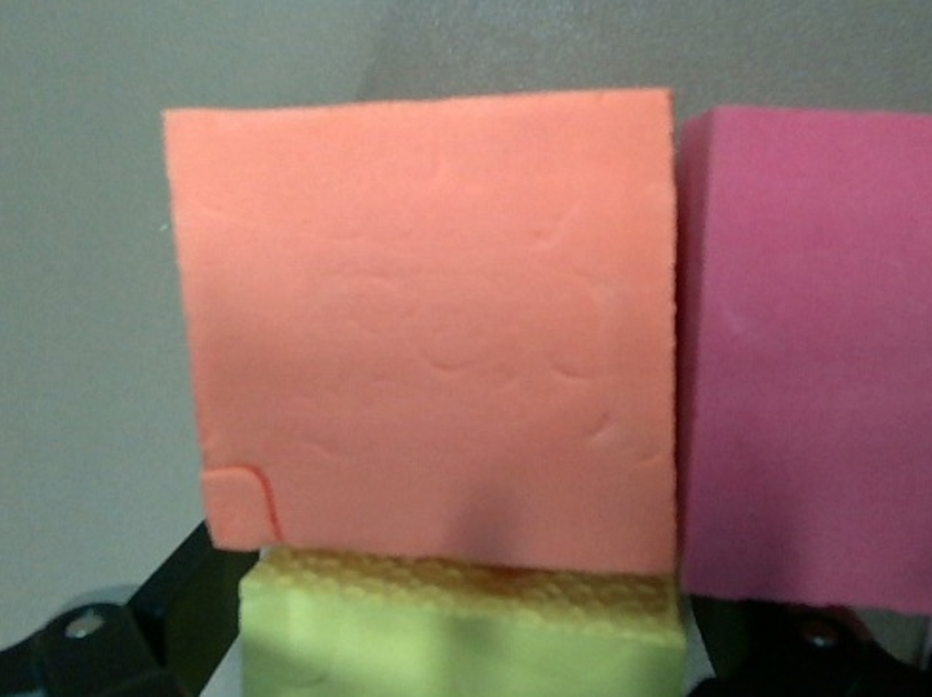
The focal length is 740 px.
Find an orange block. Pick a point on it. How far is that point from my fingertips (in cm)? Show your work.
Where the fingertips would meet: at (478, 546), depth ≈ 16.4 cm
Orange block: at (427, 286), depth ≈ 8.9 cm
Forward = object depth − fingertip depth = 8.9 − 16.4 = -7.5 cm
Right of the fingertips ≈ -0.1 cm
Down from the fingertips ≈ -6.0 cm
Total distance = √(forward² + right² + down²) = √((-7.5)² + (-0.1)² + (-6.0)²) = 9.6 cm
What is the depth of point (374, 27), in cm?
14.4
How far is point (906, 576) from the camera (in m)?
0.086
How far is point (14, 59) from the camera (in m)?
0.155
